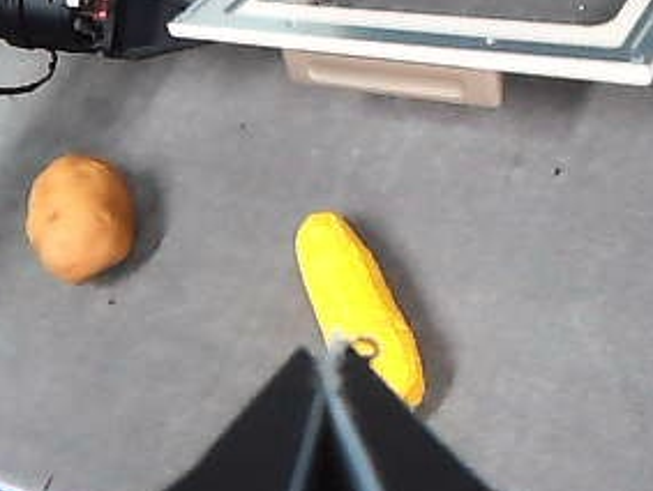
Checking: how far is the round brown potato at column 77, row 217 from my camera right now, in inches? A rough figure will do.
24 in

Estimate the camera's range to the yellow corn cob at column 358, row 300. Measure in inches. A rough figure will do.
21 in

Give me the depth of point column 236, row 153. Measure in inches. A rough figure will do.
26 in

